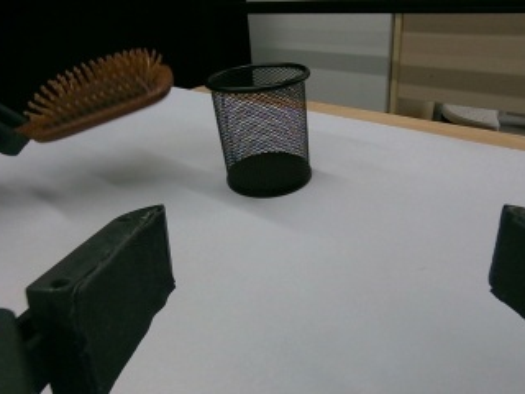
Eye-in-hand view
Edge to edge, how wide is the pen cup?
7.7 centimeters

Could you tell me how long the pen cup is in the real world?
12.6 centimeters

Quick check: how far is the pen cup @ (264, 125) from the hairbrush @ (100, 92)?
15.4 centimeters

